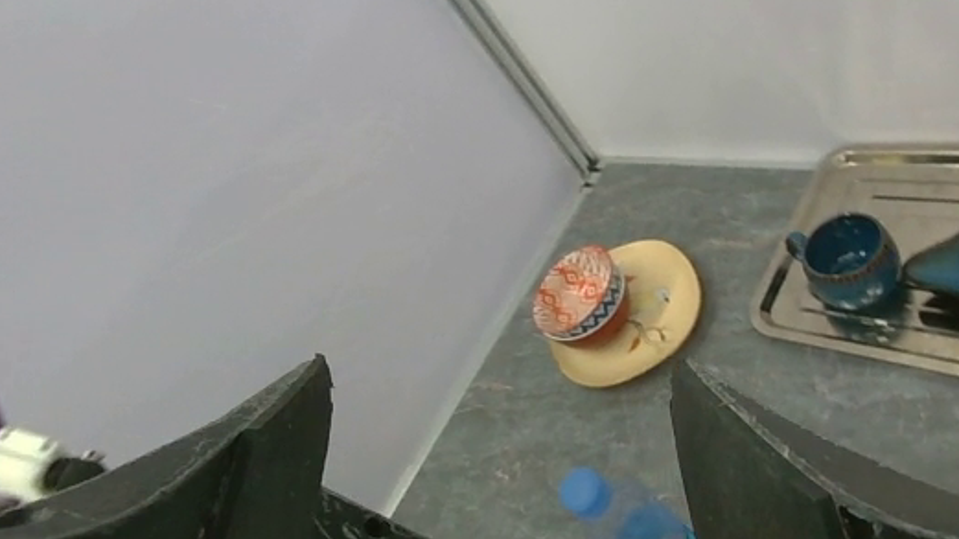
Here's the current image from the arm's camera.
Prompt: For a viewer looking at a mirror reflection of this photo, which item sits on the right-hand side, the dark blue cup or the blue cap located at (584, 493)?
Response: the blue cap

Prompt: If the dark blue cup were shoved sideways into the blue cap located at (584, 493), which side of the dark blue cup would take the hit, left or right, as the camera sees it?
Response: left

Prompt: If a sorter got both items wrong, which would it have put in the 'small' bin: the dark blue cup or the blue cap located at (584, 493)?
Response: the dark blue cup

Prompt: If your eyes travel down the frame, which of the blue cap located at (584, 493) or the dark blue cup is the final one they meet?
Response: the blue cap

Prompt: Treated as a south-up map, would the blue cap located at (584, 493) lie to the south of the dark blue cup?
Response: no

